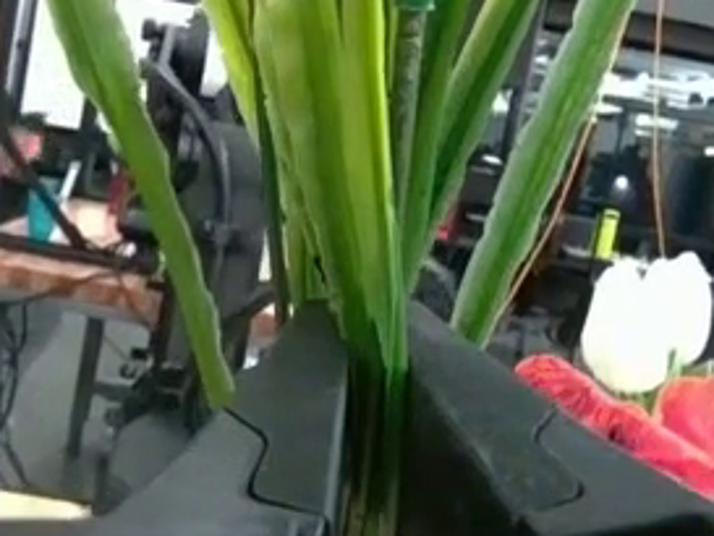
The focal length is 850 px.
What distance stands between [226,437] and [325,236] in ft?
0.113

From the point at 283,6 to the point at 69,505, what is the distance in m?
0.727

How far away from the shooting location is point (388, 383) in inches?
3.69

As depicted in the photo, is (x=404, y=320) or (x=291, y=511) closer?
(x=291, y=511)

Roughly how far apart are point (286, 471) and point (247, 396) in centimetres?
1.4

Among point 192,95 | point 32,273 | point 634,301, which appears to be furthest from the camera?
point 32,273

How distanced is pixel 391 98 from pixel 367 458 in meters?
0.043

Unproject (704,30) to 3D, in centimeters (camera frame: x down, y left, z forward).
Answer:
(-129.6, -187.9, 463.6)

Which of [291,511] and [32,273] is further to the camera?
[32,273]

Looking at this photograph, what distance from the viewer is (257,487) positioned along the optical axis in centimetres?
6.3

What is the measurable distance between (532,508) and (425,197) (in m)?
0.051

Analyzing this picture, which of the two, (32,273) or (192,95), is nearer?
(192,95)

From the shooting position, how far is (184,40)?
0.403m

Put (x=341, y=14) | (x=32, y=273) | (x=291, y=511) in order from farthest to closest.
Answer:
(x=32, y=273) > (x=341, y=14) > (x=291, y=511)

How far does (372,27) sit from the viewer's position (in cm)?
9.4

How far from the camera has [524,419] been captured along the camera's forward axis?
7.5 cm

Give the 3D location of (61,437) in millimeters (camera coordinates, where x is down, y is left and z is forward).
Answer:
(523, 916, 2608)

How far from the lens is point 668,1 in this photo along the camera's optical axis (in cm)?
459.3

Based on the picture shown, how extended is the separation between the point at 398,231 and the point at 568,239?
13.884 feet

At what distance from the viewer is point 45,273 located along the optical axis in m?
1.506

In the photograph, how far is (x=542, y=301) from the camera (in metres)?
4.227

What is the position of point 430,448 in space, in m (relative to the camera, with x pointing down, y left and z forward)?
(0.016, -0.007, 0.080)

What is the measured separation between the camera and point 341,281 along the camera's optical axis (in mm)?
100
